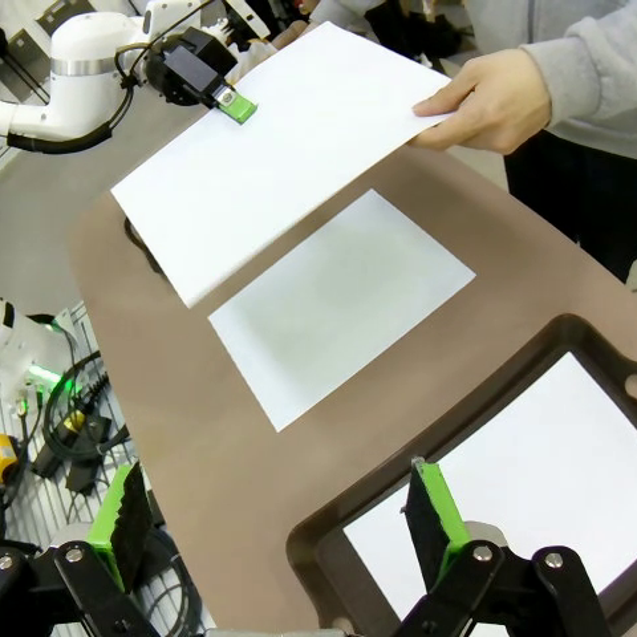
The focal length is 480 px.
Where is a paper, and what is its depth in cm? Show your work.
Location: (333, 304)
Edges: (243, 375), (424, 232)
Apparent size = √((424 - 243)² + (375 - 232)²) = 231 px
True size ≈ 29.2 cm
Distance from the camera = focal length · true size / apparent size = 480 · 29.2 / 231 = 60.7 cm
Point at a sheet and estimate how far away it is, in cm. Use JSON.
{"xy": [560, 471], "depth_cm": 38.8}
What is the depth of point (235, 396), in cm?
59.1
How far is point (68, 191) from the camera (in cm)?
287.2
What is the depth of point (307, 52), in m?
0.46
